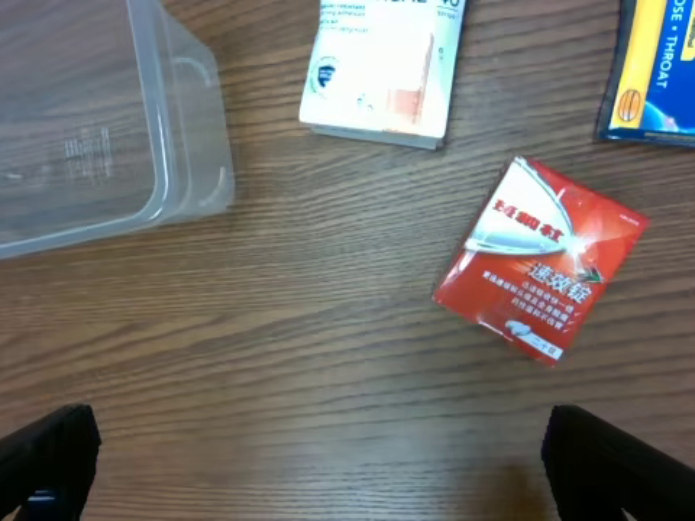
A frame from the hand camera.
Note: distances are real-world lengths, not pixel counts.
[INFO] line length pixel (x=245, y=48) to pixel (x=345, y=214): 12.7 cm
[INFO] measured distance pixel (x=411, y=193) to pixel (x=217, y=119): 12.9 cm
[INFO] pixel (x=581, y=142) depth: 26.4 cm
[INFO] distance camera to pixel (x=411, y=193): 28.4 cm
